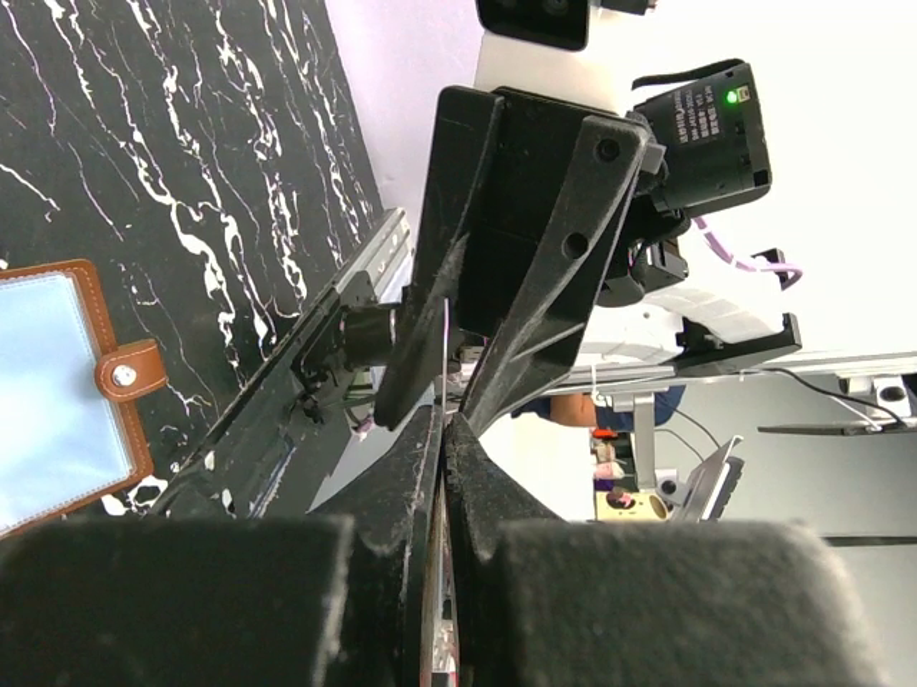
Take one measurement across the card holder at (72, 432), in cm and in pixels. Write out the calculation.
Actual span ≈ 10.5 cm
Opposite edges: (83, 261), (83, 504)
Span in the image = 504 - 261 = 243 px
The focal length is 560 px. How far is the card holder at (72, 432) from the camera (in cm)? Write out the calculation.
Distance from the camera = focal length · actual span / span in the image = 560 · 10.5 / 243 = 24.2 cm
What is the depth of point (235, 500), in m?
0.385
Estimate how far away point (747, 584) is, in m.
0.032
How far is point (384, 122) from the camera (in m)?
0.722
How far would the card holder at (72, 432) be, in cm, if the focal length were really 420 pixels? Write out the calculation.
Distance from the camera = focal length · actual span / span in the image = 420 · 10.5 / 243 = 18.1 cm
